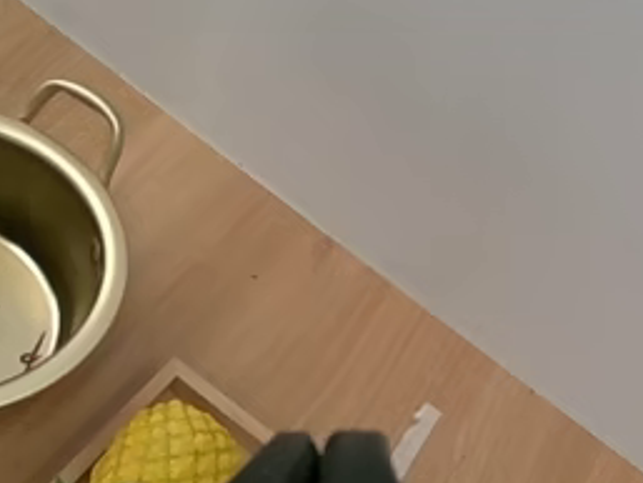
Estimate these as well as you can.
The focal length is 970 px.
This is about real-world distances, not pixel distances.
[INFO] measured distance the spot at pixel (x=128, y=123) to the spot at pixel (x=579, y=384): 31.9 cm.
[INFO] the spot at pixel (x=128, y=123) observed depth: 61.5 cm.
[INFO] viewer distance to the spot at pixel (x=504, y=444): 57.1 cm.
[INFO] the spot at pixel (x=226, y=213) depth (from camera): 60.1 cm.
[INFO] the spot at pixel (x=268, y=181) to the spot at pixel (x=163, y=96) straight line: 8.6 cm.
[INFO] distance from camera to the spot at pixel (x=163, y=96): 62.5 cm.
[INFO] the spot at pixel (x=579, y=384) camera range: 57.7 cm.
